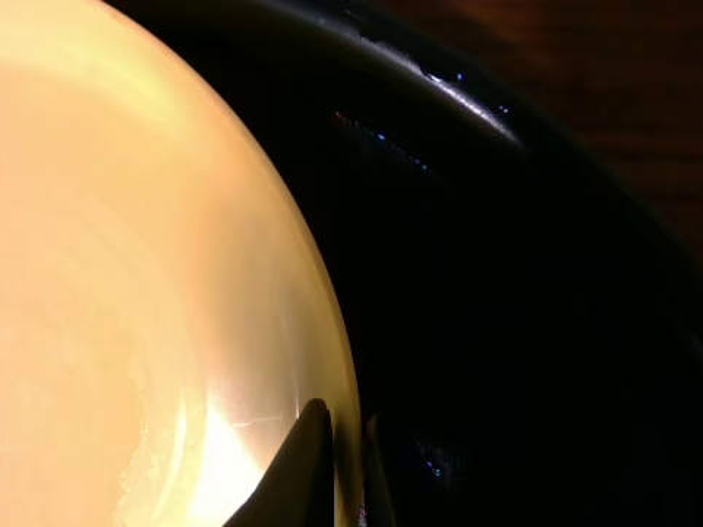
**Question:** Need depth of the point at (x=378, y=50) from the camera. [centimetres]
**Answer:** about 8.9 centimetres

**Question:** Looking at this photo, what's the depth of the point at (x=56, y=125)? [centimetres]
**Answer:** about 9.8 centimetres

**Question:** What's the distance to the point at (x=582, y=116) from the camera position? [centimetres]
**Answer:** about 10.1 centimetres

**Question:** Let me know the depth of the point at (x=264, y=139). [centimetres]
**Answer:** about 10.1 centimetres

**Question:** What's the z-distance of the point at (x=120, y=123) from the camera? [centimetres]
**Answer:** about 9.7 centimetres

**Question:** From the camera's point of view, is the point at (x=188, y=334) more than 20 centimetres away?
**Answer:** no

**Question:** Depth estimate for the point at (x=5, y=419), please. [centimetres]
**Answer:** about 10.5 centimetres

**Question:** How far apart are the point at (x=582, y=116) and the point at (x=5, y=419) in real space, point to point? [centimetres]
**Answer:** about 14.4 centimetres

